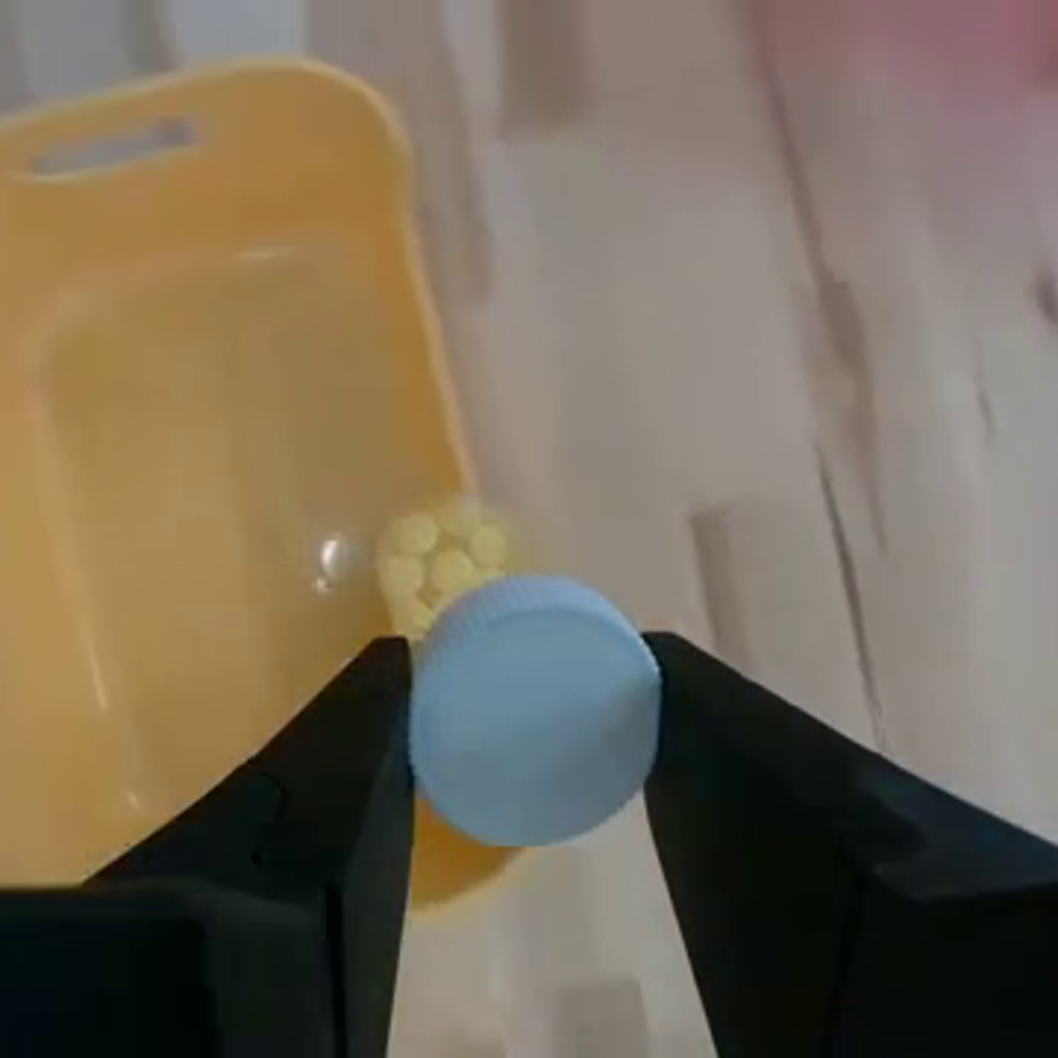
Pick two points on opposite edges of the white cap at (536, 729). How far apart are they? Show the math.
Actual size ≈ 2.8 cm
Endpoints: (536, 577), (536, 844)
Size in pixels = 844 - 577 = 267 px
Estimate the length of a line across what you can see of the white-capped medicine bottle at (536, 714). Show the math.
Actual size ≈ 2.8 cm
Endpoints: (536, 577), (536, 844)
Size in pixels = 844 - 577 = 267 px
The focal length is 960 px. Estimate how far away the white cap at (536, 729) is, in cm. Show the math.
Depth = focal length × actual size / size in pixels = 960 × 2.8 / 267 = 10.1 cm
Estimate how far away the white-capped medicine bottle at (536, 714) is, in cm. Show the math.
Depth = focal length × actual size / size in pixels = 960 × 2.8 / 267 = 10.1 cm
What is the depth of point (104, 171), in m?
0.247
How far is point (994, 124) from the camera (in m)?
0.304
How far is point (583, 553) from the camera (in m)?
0.297
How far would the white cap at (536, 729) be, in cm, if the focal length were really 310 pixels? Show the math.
Depth = focal length × actual size / size in pixels = 310 × 2.8 / 267 = 3.3 cm
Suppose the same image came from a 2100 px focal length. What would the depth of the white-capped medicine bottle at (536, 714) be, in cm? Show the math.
Depth = focal length × actual size / size in pixels = 2100 × 2.8 / 267 = 22.0 cm
